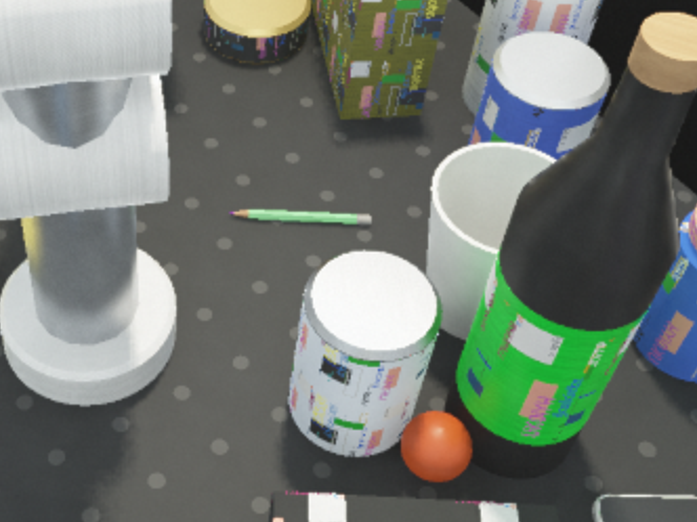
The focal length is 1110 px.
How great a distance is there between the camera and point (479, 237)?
2.473 feet

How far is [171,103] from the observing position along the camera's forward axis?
840mm

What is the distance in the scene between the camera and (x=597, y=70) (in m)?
0.746

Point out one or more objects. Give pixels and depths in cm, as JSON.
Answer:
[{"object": "ball", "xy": [435, 447], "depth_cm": 64.1}, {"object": "can", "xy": [362, 351], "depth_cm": 58.7}, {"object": "pencil", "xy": [305, 216], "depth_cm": 77.6}]

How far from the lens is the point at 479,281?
67.6 centimetres

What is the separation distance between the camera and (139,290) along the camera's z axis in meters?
0.684

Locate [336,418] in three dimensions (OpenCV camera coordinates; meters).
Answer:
(-0.008, 0.088, 0.637)

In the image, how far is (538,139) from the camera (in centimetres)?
74.6

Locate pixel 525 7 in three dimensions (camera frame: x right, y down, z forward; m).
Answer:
(0.118, -0.173, 0.777)

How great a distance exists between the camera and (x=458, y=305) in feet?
2.315

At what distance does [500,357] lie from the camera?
0.604m
